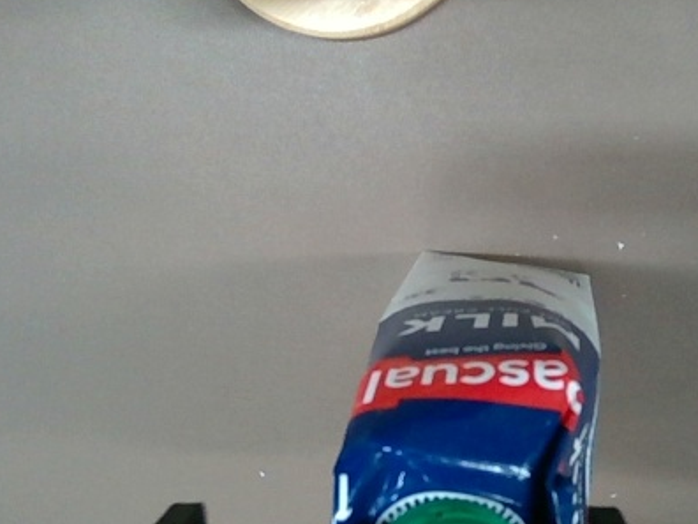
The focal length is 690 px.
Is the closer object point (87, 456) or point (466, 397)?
point (466, 397)

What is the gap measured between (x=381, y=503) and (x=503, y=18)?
0.218 m

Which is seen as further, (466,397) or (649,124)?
(649,124)

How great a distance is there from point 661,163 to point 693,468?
14.1 centimetres

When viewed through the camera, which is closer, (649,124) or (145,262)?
(649,124)

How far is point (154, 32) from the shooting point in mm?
317

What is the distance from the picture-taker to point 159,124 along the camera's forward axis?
1.068 ft

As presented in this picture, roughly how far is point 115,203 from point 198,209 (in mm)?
41

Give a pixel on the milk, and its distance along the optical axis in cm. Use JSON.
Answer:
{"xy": [467, 408], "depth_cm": 13.0}

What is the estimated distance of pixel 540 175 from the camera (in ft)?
0.936

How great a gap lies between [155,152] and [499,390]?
0.788 feet

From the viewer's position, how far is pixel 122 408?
0.364 meters

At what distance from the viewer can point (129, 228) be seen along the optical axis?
34.1 centimetres

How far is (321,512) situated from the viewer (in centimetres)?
34.7

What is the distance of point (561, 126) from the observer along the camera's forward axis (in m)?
0.279

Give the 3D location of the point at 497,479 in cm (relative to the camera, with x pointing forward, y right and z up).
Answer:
(11.9, 2.7, -3.9)

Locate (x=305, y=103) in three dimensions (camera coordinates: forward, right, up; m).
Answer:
(0.306, -0.018, 0.069)

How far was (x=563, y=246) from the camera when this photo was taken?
0.289 meters
